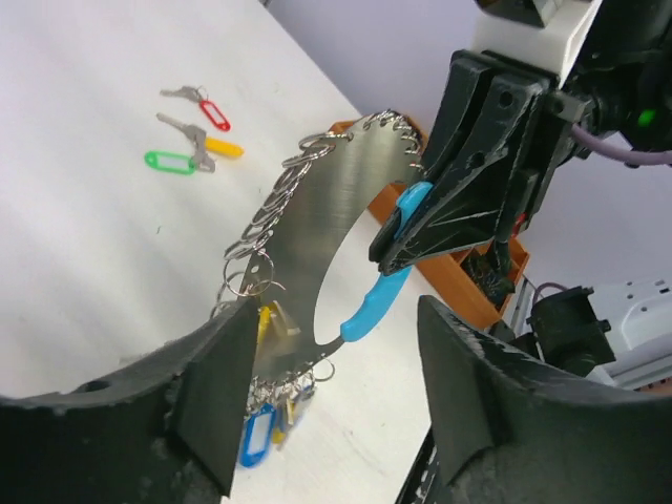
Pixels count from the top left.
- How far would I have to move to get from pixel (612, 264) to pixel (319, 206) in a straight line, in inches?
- 27.4 in
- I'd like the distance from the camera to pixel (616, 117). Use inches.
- 10.2 in
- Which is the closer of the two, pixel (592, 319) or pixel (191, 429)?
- pixel (191, 429)
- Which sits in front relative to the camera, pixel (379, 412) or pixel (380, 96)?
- pixel (379, 412)
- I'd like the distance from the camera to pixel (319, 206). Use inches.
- 7.3 in
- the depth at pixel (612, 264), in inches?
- 27.3 in
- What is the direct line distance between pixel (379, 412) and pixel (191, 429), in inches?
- 13.0 in
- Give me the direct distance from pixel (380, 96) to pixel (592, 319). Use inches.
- 21.7 in
